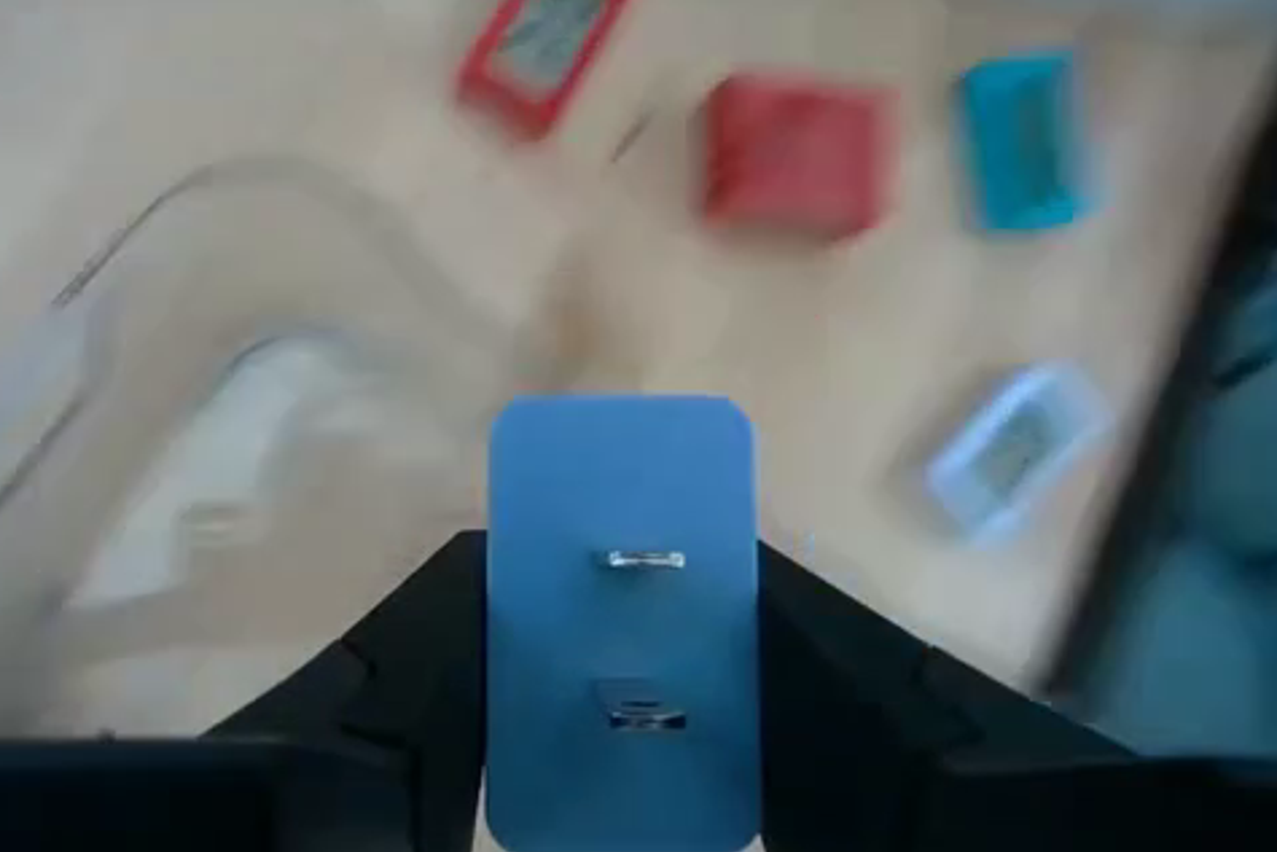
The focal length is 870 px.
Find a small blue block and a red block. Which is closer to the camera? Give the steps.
Small blue block: at (1017, 90), depth ≈ 32.2 cm
Red block: at (797, 130), depth ≈ 28.5 cm
Depths: 28.5 < 32.2
Closer to the camera: red block
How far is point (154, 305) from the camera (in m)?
0.259
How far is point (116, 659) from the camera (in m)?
0.252
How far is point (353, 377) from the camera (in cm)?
27.2
